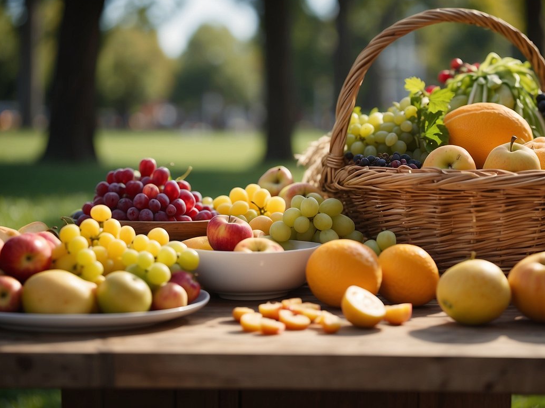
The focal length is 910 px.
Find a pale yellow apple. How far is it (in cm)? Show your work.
Position in the image: (58, 293)
Endpoints: (23, 291), (95, 295)
Span in pixels = √((95 − 23)² + (295 − 291)²) = 72 px
Physical span ≈ 6.9 cm
Distance from the camera = focal length × physical span ÷ span in pixels = 910 × 6.9 ÷ 72 = 87.2 cm
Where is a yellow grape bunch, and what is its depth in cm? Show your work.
Position in the image: (120, 250)
Endpoints: (62, 242), (197, 260)
Span in pixels = √((197 − 62)² + (260 − 242)²) = 136 px
Physical span ≈ 14.1 cm
Distance from the camera = focal length × physical span ÷ span in pixels = 910 × 14.1 ÷ 136 = 94.3 cm
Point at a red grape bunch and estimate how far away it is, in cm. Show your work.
Position in the image: (147, 196)
Endpoints: (95, 192), (211, 206)
Span in pixels = √((211 − 95)² + (206 − 192)²) = 117 px
Physical span ≈ 15.0 cm
Distance from the camera = focal length × physical span ÷ span in pixels = 910 × 15.0 ÷ 117 = 116.7 cm
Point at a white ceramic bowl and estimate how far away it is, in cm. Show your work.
Position in the image: (254, 272)
Endpoints: (199, 277), (304, 266)
Span in pixels = √((304 − 199)² + (277 − 266)²) = 106 px
Physical span ≈ 11.4 cm
Distance from the camera = focal length × physical span ÷ span in pixels = 910 × 11.4 ÷ 106 = 97.9 cm
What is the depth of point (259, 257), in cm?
96.5
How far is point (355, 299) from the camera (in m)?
0.894
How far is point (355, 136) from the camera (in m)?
1.281
